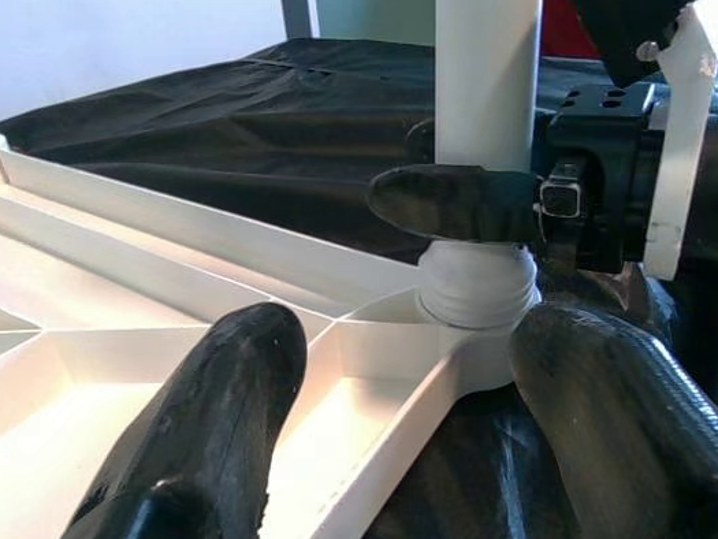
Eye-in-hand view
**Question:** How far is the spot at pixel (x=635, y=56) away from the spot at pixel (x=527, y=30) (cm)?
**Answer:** Roughly 3.7 centimeters.

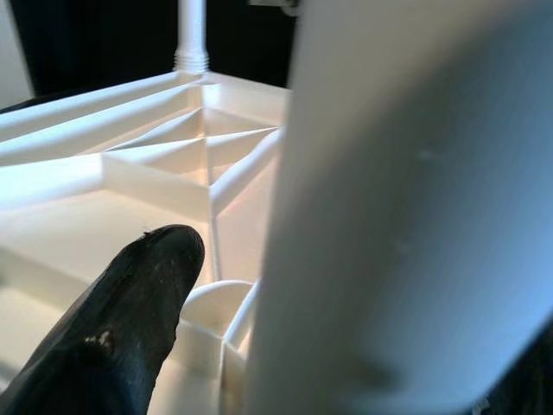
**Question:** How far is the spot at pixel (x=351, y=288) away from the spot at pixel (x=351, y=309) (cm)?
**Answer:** Roughly 0.4 centimeters.

